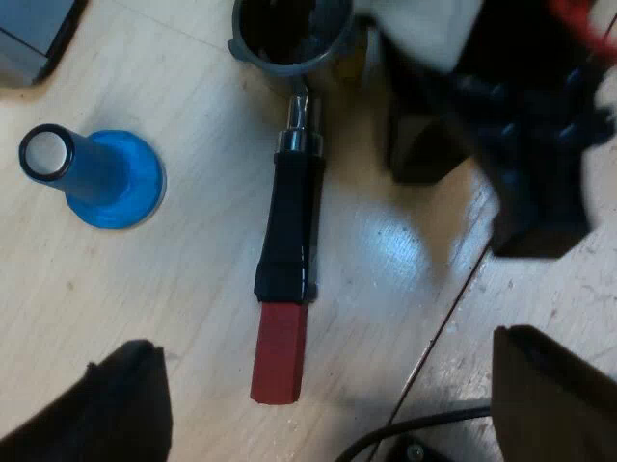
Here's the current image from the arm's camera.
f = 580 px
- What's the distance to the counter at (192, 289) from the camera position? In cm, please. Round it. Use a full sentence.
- Measured from the camera, the counter at (192, 289) is 30 centimetres away.
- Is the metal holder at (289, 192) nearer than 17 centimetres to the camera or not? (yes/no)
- No
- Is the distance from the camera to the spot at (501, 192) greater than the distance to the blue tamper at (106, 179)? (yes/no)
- No
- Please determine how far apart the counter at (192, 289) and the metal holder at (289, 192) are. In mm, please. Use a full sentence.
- The metal holder at (289, 192) lies at a distance from the counter at (192, 289) of about 74 millimetres.
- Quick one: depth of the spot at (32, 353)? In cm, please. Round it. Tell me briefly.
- The depth of the spot at (32, 353) is 31 centimetres.
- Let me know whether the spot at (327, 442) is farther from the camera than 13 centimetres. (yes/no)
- Yes
